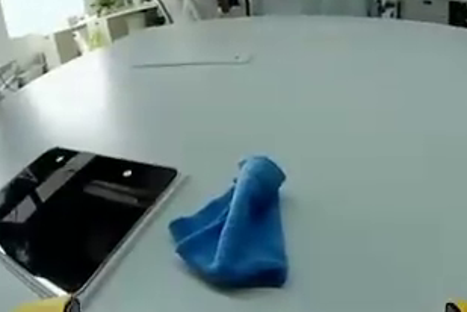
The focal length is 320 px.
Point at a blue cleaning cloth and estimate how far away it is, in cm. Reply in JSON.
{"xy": [233, 241], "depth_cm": 18.9}
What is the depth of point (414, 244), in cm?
19.0
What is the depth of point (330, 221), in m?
0.221
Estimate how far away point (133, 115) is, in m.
0.433
